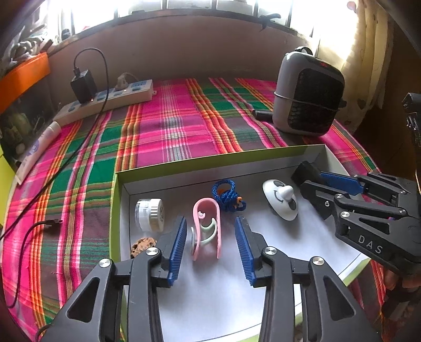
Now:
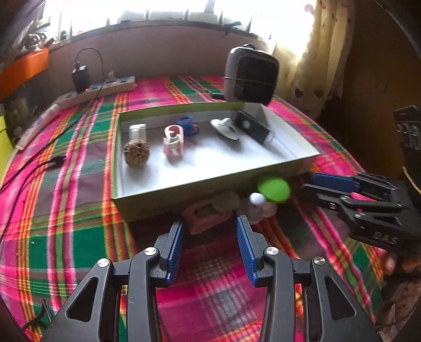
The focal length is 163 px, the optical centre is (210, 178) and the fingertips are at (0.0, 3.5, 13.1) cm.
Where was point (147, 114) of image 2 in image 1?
[165, 171]
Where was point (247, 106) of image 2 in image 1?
[308, 150]
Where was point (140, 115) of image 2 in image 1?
[154, 173]
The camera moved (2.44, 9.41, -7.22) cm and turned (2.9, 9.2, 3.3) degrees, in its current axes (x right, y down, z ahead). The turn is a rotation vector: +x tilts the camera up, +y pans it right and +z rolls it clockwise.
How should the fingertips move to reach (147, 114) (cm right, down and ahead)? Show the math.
In image 1: (165, 171)
Lens distortion: too large to triangulate
Depth by eye ≈ 20.1 cm
Right of the camera ≈ -8.7 cm
Down from the camera ≈ -9.0 cm
From the fingertips = (right, down, depth) − fingertips = (-8.7, -9.0, 20.1) − (0.0, 3.5, 13.1) = (-8.7, -12.5, 7.0) cm
If I closed now, would that point be between the fingertips? no
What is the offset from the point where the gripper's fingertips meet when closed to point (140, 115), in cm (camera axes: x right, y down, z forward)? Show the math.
In image 1: (154, 173)
Lens distortion: too large to triangulate
Depth by eye ≈ 19.8 cm
Right of the camera ≈ -9.6 cm
Down from the camera ≈ -8.8 cm
From the fingertips = (right, down, depth) − fingertips = (-9.6, -8.8, 19.8) − (0.0, 3.5, 13.1) = (-9.6, -12.3, 6.7) cm
If I closed now, would that point be between the fingertips? no
